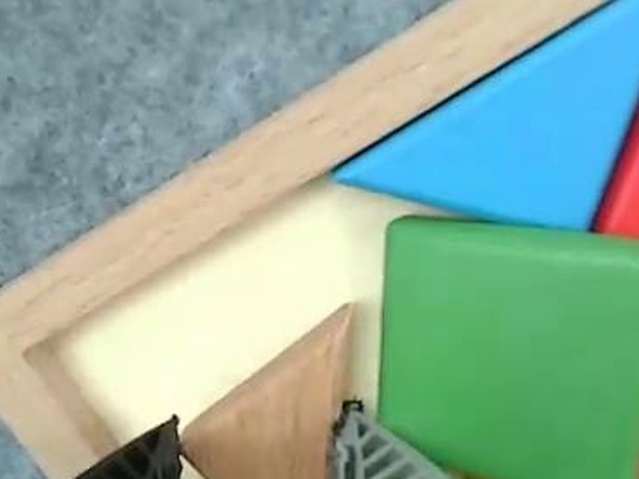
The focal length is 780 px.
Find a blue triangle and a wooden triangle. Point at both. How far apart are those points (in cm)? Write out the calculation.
Blue triangle: pixel (524, 145), depth ≈ 10.3 cm
Wooden triangle: pixel (259, 443), depth ≈ 12.0 cm
Offset in the image plane ≈ 5.4 cm
Depth offset = 12.0 − 10.3 = 1.7 cm
Total distance = √(offset in the image plane² + depth offset²) = √(5.4² + 1.7²) = 5.7 cm
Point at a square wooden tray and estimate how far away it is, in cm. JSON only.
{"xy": [114, 338], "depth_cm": 12.2}
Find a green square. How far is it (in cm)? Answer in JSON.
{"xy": [524, 331], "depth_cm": 10.6}
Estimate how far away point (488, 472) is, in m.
0.114
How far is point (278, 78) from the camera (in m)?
0.110
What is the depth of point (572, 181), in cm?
10.3
